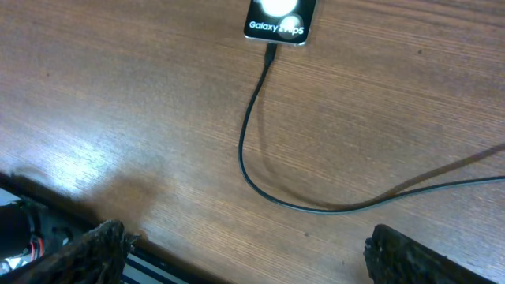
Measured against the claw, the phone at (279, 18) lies right.
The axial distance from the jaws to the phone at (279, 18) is 9.1 inches.
